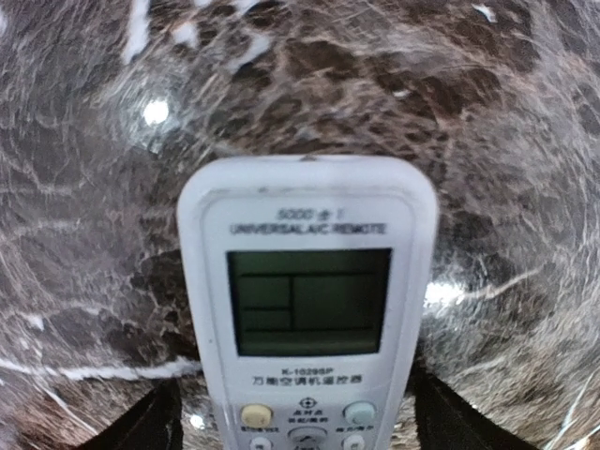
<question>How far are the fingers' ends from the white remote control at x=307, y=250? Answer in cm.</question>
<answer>6.1 cm.</answer>
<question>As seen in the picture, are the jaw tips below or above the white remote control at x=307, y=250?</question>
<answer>Below.</answer>
